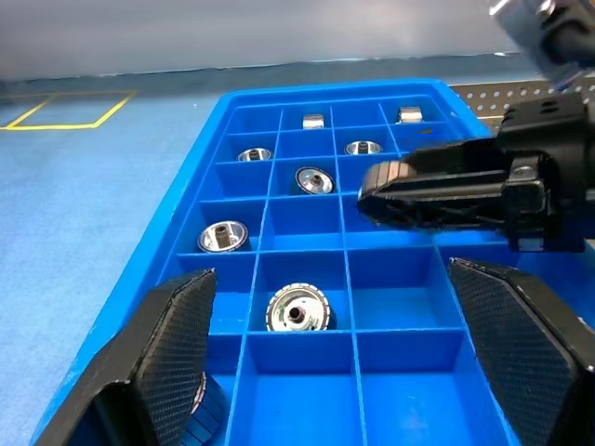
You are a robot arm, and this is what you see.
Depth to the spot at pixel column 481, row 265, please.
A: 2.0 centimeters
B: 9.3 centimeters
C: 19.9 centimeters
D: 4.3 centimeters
B: 9.3 centimeters
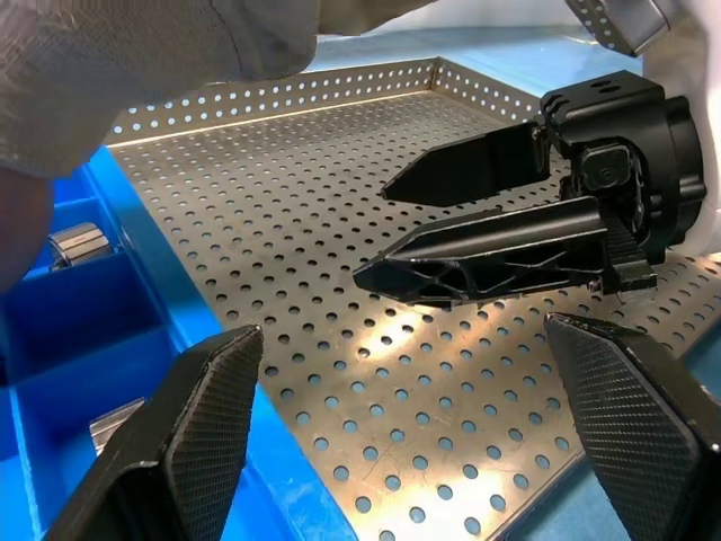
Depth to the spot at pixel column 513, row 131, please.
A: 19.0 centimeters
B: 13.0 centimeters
A: 19.0 centimeters
